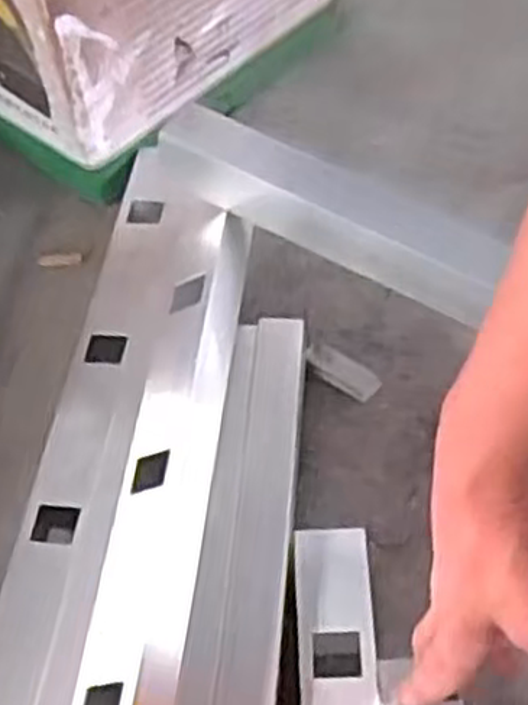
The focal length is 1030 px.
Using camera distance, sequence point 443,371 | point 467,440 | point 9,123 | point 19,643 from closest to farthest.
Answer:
point 467,440
point 19,643
point 443,371
point 9,123

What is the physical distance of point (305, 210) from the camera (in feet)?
2.172

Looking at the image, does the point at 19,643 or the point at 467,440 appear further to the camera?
the point at 19,643

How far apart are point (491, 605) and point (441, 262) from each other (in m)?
0.270

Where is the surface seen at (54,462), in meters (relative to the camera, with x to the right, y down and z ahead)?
(-0.130, 0.068, 0.637)

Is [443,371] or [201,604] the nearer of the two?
[201,604]

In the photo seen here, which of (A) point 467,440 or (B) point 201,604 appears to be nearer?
(A) point 467,440

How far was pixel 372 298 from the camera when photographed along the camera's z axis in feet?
2.462

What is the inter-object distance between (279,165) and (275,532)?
0.237 m

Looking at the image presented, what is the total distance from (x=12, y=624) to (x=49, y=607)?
0.022 meters

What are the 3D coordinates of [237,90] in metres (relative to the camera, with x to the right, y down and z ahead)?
(-0.022, -0.218, 0.862)

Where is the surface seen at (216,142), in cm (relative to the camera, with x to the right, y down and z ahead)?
(-3.1, -13.6, 67.2)

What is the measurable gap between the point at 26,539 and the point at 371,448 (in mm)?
225

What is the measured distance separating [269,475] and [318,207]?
0.567 ft

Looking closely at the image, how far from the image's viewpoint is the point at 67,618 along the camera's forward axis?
22.60 inches

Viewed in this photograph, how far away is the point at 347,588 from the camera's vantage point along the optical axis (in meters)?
0.563

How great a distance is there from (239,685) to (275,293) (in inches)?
11.69

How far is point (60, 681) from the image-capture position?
0.552 metres

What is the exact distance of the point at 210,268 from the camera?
700 mm

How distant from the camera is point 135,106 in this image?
0.791m

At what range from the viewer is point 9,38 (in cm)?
74.9

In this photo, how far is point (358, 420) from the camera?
2.243ft

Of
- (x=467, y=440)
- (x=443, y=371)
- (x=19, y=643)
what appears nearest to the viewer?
(x=467, y=440)
